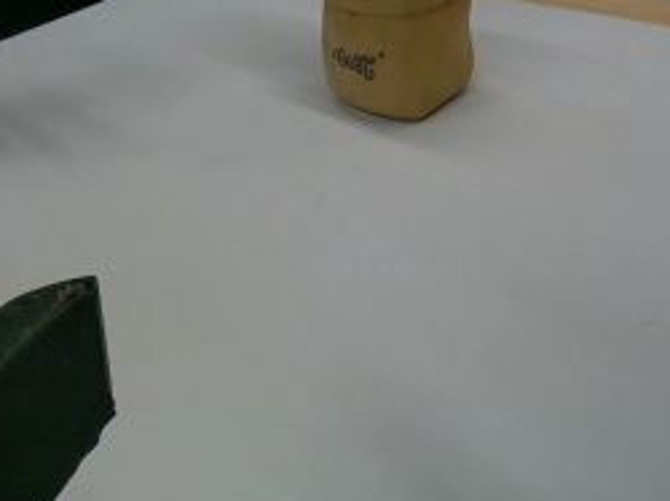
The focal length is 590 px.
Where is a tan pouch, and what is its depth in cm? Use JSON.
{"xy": [397, 49], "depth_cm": 29.0}
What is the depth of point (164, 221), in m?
0.286
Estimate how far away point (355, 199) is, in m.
0.272
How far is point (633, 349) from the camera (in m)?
0.187
